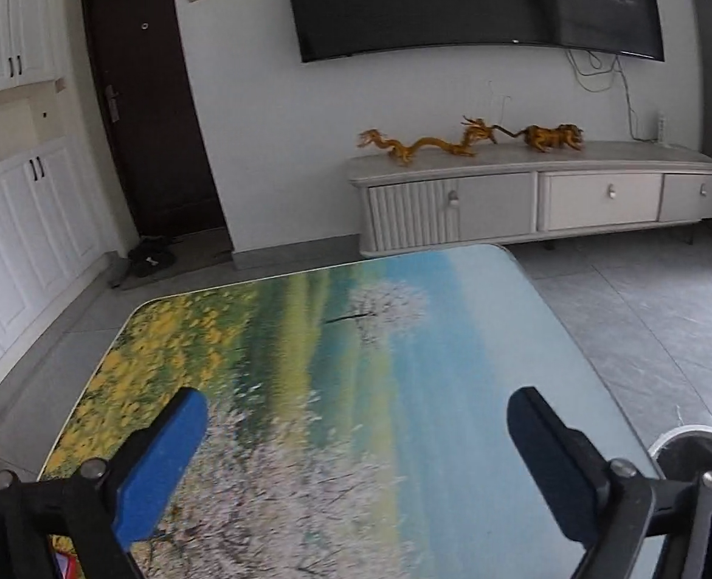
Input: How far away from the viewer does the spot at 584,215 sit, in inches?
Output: Roughly 46.5 inches.
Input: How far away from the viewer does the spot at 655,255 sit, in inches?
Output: Roughly 47.3 inches.
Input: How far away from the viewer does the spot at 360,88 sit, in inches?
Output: Roughly 48.7 inches.
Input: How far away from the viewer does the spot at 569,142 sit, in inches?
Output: Roughly 46.1 inches.
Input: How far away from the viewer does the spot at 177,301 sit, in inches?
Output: Roughly 21.0 inches.
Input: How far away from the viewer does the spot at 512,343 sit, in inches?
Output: Roughly 13.7 inches.
